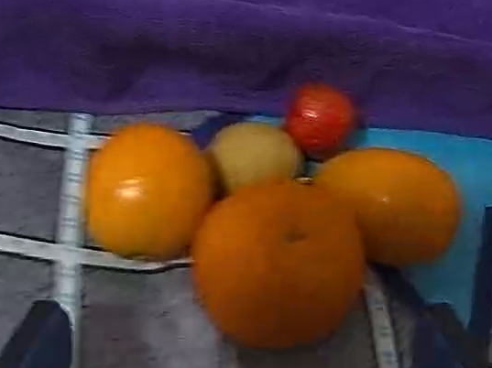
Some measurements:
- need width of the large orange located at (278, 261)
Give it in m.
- 0.040 metres
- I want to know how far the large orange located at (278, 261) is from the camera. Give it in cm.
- 12.1 centimetres
